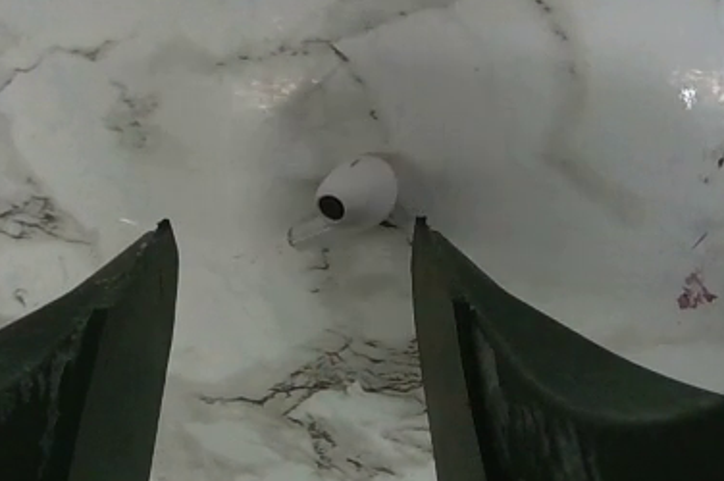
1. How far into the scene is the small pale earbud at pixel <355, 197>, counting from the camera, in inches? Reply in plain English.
It's roughly 6.3 inches from the lens.
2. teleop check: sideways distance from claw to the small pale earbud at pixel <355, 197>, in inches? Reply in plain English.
Approximately 0.5 inches right.
